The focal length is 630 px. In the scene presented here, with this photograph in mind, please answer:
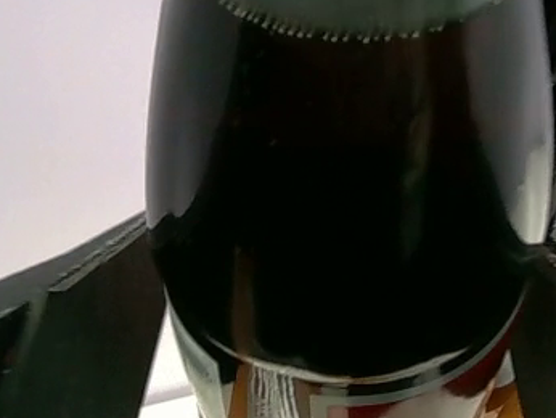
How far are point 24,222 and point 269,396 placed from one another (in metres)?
0.342

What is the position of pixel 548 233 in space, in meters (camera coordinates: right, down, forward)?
(0.068, 0.006, 0.152)

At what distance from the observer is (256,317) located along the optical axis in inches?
3.39

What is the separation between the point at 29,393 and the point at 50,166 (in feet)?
0.981

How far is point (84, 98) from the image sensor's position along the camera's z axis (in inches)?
13.50

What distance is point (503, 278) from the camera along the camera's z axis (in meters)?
0.094

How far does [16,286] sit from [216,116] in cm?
4.9

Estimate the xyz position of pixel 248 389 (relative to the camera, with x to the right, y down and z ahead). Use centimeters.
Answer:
(-0.4, 2.6, 9.7)

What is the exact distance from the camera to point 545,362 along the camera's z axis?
0.108m

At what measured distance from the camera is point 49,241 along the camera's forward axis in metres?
0.417

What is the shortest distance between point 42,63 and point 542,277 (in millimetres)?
283

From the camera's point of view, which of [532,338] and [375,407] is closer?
[375,407]

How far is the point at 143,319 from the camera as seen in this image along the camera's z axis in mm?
136

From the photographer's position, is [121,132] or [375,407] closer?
[375,407]

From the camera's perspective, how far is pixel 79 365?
107 millimetres

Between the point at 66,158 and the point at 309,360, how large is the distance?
0.313m

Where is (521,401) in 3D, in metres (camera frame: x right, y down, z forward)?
(0.049, 0.039, 0.126)

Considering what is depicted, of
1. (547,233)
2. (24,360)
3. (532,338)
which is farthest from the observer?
(547,233)

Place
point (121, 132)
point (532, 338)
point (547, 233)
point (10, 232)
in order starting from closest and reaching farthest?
point (532, 338), point (547, 233), point (121, 132), point (10, 232)

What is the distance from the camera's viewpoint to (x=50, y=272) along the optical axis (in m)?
0.109

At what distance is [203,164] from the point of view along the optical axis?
7.8 cm

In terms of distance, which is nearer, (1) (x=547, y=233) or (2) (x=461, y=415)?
(2) (x=461, y=415)
